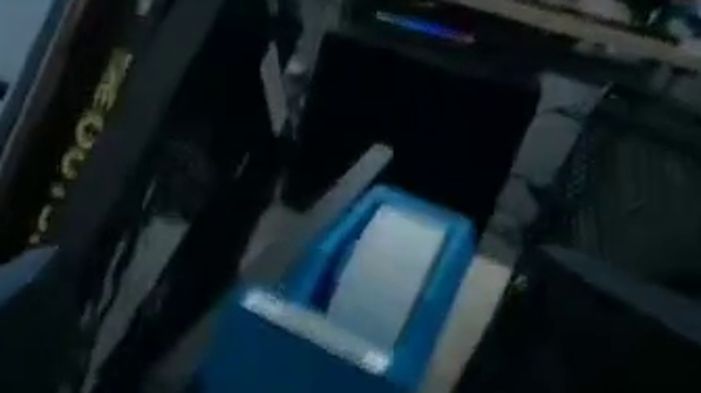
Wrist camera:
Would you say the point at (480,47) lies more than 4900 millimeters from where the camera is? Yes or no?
no
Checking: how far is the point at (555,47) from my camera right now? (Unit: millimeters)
2161 millimeters
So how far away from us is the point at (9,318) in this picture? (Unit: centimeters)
7.8 centimeters
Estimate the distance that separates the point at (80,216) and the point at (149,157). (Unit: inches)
1.1 inches
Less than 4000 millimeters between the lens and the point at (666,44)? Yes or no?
yes
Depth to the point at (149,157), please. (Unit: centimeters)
20.5 centimeters
